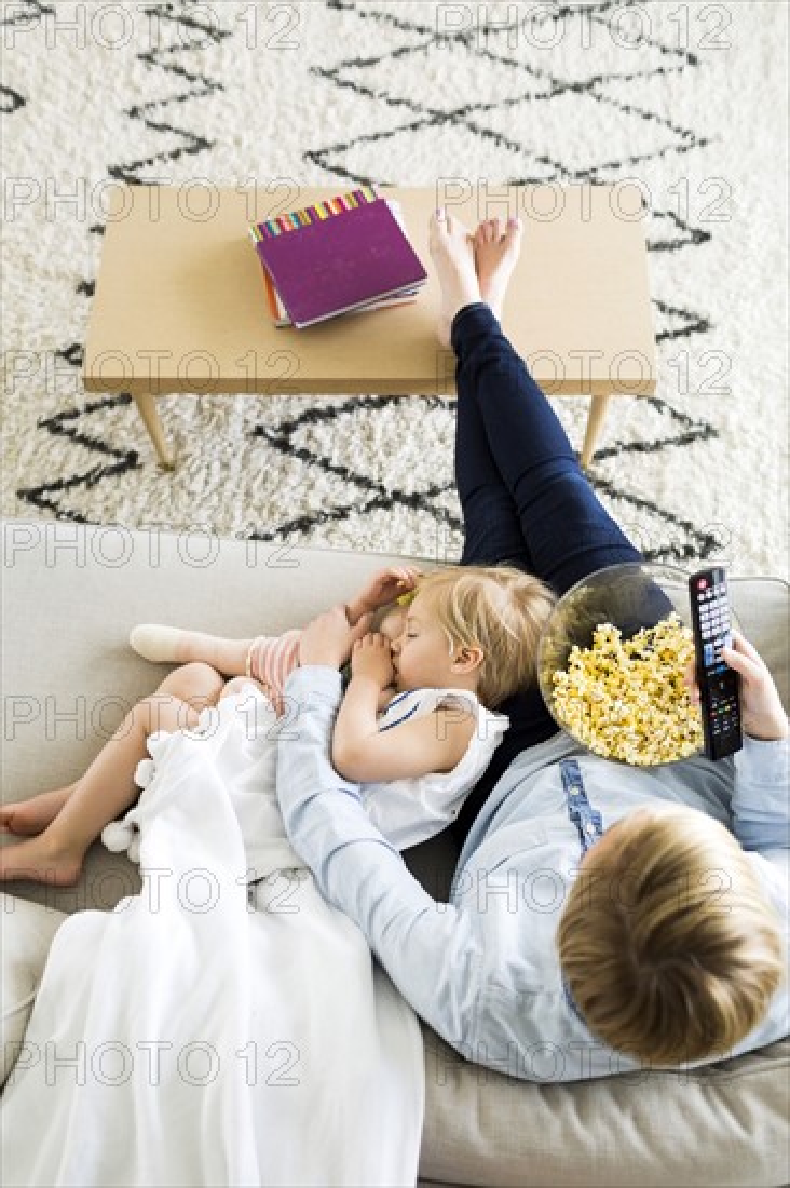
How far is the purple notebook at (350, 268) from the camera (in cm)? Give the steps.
Opposite edges: (264, 281), (412, 243)
Actual size: about 20.5 cm
Size in pixels = sqrt((412 - 264)^2 + (281 - 243)^2) = 153 px
Focal length: about 1190 px
Depth = focal length * actual size / size in pixels = 1190 * 20.5 / 153 = 159.4 cm
